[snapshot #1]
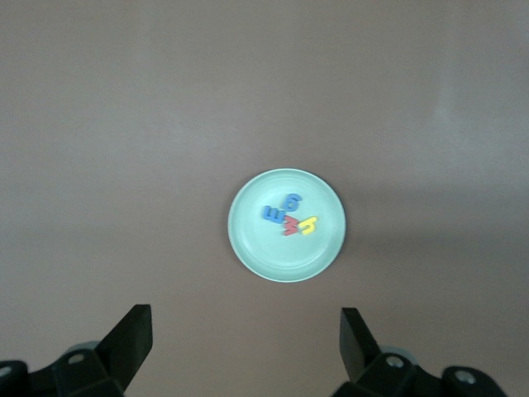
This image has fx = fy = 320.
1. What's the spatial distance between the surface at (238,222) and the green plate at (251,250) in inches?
2.2 inches
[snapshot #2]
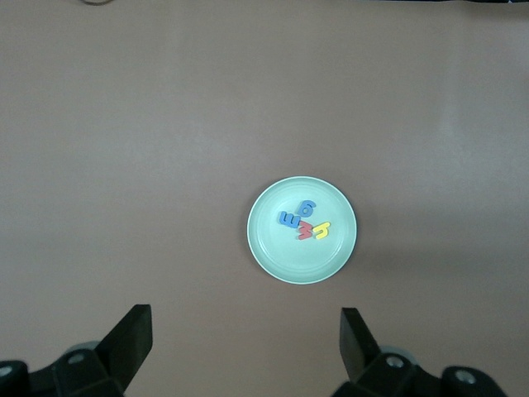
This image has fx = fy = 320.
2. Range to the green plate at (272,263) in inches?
24.0 inches
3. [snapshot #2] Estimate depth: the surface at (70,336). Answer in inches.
25.5 inches
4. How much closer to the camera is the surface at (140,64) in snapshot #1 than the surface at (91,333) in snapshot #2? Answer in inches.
3.4 inches
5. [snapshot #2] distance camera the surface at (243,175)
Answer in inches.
24.0 inches
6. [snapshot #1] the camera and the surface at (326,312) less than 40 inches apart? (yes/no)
Yes
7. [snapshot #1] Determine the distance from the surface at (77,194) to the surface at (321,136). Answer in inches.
18.1 inches
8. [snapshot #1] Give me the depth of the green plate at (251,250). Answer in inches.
22.8 inches
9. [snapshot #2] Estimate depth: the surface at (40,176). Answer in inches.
24.7 inches
